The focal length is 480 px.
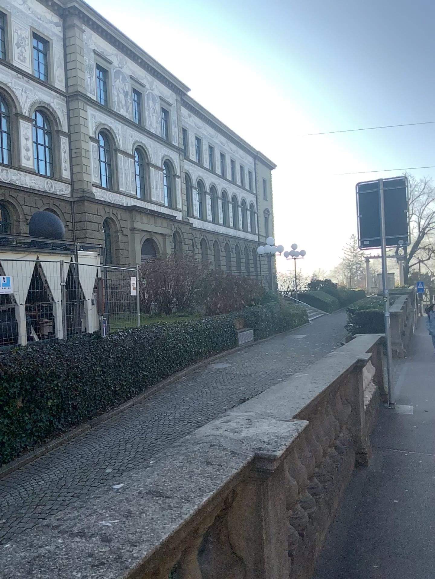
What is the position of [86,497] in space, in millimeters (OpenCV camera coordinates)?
(-357, 588, 1316)

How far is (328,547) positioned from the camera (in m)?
3.11

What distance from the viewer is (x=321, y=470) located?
3543mm

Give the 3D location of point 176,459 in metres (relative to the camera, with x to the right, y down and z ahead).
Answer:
(-0.14, 0.60, 1.64)

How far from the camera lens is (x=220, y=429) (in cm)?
200

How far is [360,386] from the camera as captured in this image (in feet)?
15.9

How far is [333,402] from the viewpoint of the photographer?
4047mm

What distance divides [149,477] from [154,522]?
28 cm

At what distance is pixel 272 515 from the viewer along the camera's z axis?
6.57 feet

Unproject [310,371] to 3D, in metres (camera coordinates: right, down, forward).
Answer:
(0.71, 0.66, 3.62)

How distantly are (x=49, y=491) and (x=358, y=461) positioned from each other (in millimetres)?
3895

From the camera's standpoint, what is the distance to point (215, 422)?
210 centimetres

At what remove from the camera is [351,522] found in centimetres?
344

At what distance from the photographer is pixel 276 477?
198 cm
